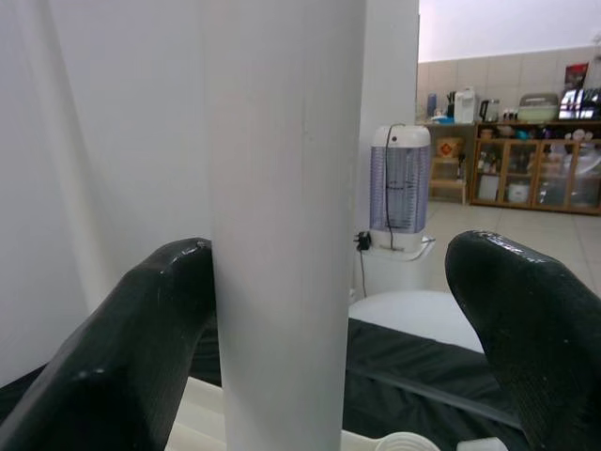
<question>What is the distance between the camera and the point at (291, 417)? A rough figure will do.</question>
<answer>~3 in</answer>
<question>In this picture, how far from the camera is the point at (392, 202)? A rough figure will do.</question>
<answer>~41 in</answer>
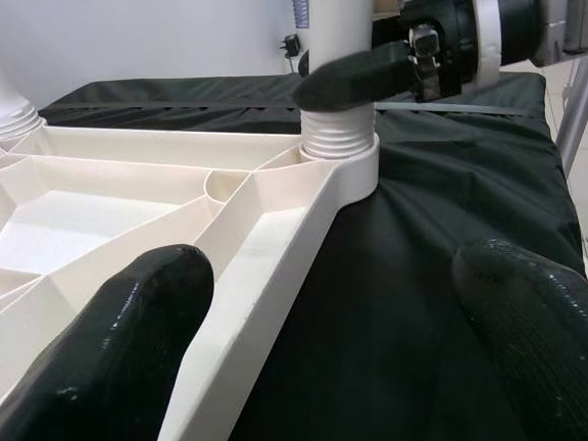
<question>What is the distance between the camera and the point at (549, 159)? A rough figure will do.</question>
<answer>~11 in</answer>
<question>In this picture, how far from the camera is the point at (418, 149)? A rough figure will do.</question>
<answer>~12 in</answer>
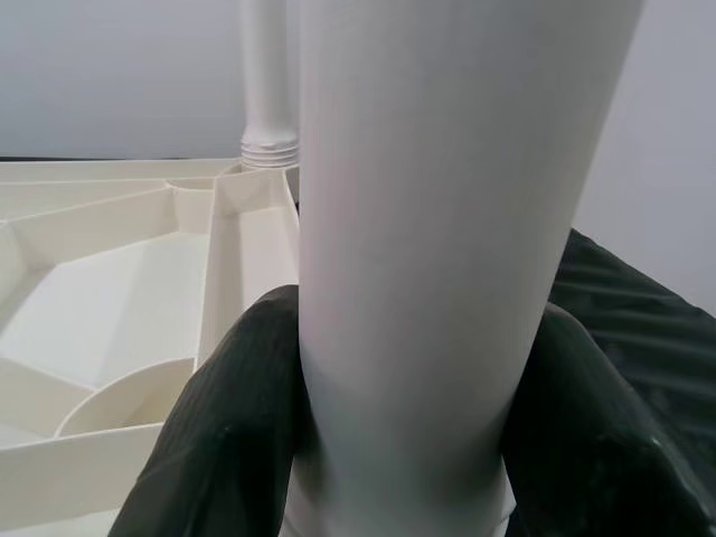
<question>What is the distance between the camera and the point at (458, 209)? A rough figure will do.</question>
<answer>~2 in</answer>
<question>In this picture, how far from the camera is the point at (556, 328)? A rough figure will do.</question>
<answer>~3 in</answer>
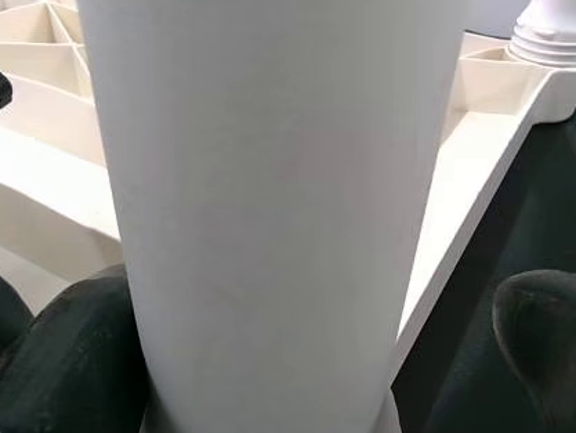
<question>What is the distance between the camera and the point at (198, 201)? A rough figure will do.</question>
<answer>~2 in</answer>
